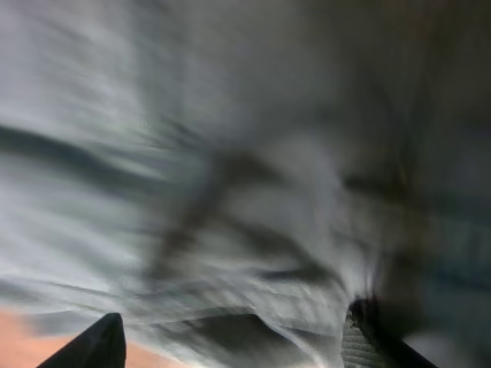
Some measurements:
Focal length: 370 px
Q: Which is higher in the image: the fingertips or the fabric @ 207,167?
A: The fabric @ 207,167
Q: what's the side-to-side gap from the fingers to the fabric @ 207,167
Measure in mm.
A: Left: 7 mm
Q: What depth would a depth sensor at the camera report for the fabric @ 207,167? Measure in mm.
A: 108 mm
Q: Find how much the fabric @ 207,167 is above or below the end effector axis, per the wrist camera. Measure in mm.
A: Up: 36 mm
